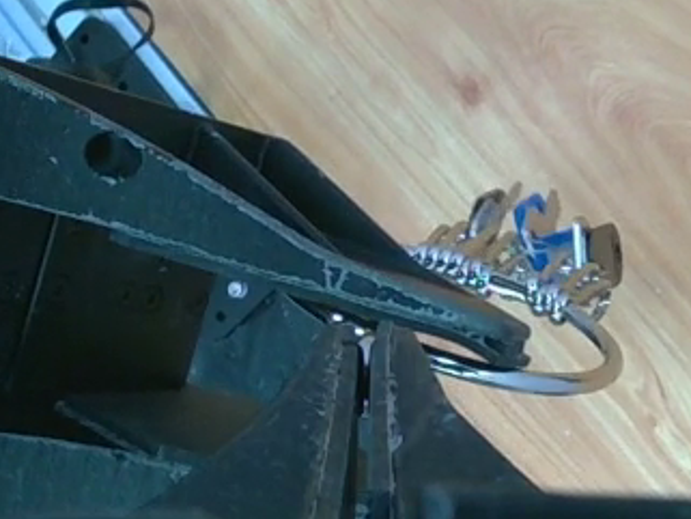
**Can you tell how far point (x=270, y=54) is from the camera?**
Point (x=270, y=54) sits about 512 mm away.

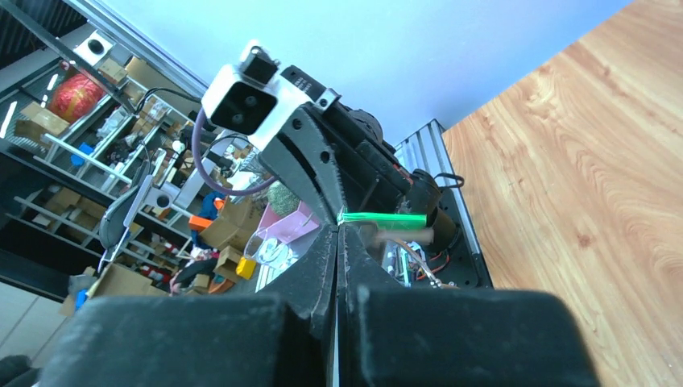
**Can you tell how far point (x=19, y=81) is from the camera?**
Point (x=19, y=81) sits about 3853 mm away.

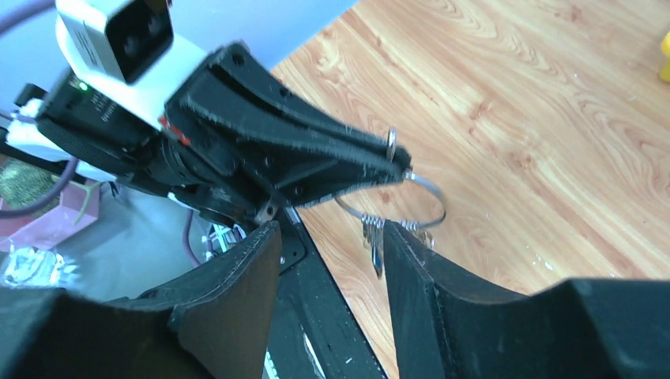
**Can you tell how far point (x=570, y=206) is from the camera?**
Point (x=570, y=206) sits about 368 mm away.

